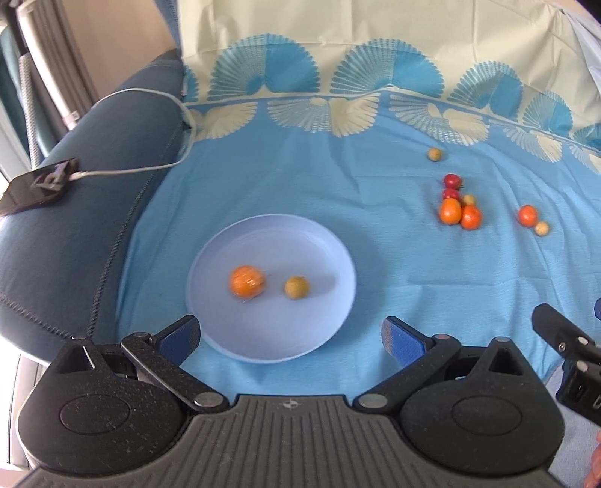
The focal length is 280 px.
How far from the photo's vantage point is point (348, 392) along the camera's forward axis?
25.7cm

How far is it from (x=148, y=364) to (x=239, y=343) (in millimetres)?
233

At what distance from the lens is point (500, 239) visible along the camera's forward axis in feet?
1.15

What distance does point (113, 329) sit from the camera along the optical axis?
303mm

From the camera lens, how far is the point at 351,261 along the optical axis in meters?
0.32

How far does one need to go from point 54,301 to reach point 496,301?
21.33 inches

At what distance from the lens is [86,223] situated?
0.29m

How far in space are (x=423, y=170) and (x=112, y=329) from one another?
0.55 meters

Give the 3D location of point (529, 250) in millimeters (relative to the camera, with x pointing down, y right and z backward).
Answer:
(-2, 381, -331)

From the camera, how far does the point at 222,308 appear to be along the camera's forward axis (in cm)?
31.8

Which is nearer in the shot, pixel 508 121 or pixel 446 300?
pixel 446 300

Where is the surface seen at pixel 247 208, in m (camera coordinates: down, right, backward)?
(-0.064, -0.068, -0.415)

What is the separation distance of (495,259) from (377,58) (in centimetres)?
49.8

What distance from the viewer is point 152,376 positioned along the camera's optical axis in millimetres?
66

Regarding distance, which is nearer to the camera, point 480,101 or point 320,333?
point 320,333

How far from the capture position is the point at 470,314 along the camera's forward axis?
29.1 cm

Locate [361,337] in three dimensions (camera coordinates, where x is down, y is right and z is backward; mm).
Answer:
(94, 74, -290)

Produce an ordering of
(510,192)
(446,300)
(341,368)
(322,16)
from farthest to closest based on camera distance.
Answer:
1. (322,16)
2. (510,192)
3. (446,300)
4. (341,368)

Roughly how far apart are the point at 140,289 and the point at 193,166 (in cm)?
25.7

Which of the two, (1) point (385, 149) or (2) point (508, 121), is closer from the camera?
(1) point (385, 149)

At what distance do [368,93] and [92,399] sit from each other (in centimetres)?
67.4

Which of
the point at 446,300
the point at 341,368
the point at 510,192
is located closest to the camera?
the point at 341,368

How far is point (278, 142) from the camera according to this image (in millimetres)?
507
